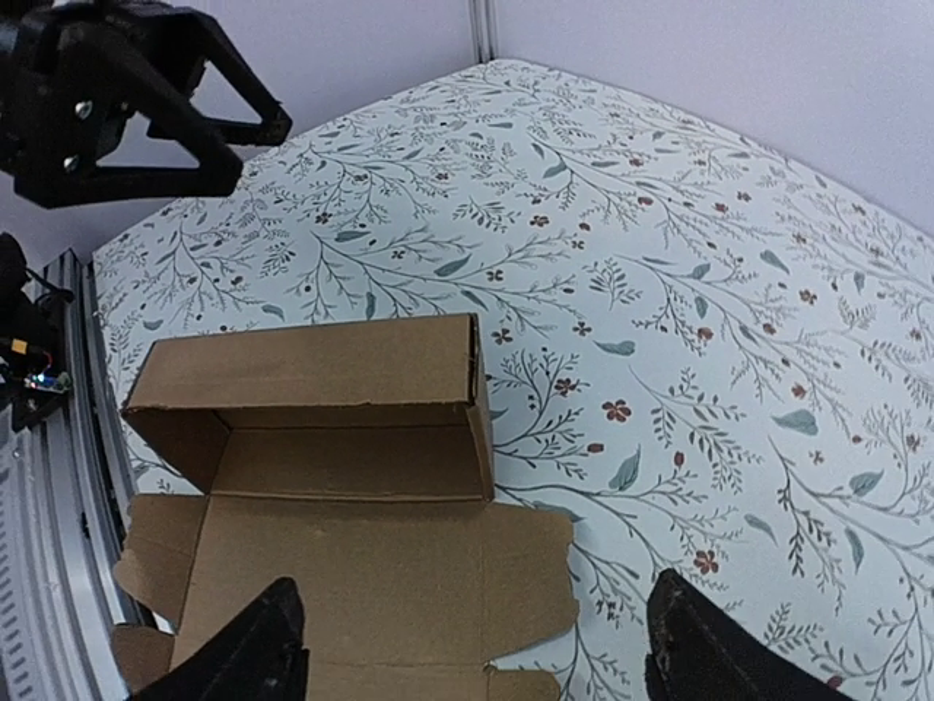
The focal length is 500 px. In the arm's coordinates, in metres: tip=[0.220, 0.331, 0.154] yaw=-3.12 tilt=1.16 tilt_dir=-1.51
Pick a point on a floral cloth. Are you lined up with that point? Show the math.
Floral cloth: at (708, 320)
Going straight down, the gripper lands at: (508, 662)
Error right in the picture ≈ 0.156 m
Error up in the picture ≈ 0.206 m
Picture right, in the arm's axes = (cos(yaw), sin(yaw)) = (cos(-3.12), sin(-3.12)) = (-1.000, -0.022)
Picture up, in the arm's axes = (-sin(yaw), cos(yaw)) = (0.022, -1.000)
Move = error right · picture right + error up · picture up = 0.156 · (-1.000, -0.022) + 0.206 · (0.022, -1.000) = (-0.151, -0.209) m
Goal = tip + move = (0.220, 0.331) + (-0.151, -0.209) = (0.069, 0.122) m
Distance to move = √((-0.151)² + (-0.209)²) = 0.258 m
Lined up (within 0.02 m)? 0.258 ≥ 0.02, so no
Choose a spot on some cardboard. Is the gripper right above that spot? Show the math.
Cardboard: at (336, 449)
Going straight down, the gripper lands at: (508, 662)
Error right in the picture ≈ -0.097 m
Error up in the picture ≈ 0.125 m
Picture right, in the arm's axes = (cos(yaw), sin(yaw)) = (cos(-3.12), sin(-3.12)) = (-1.000, -0.022)
Picture up, in the arm's axes = (-sin(yaw), cos(yaw)) = (0.022, -1.000)
Move = error right · picture right + error up · picture up = -0.097 · (-1.000, -0.022) + 0.125 · (0.022, -1.000) = (0.100, -0.123) m
Goal = tip + move = (0.220, 0.331) + (0.100, -0.123) = (0.320, 0.208) m
Distance to move = √(0.100² + (-0.123)²) = 0.159 m
Lined up (within 0.02 m)? 0.159 ≥ 0.02, so no
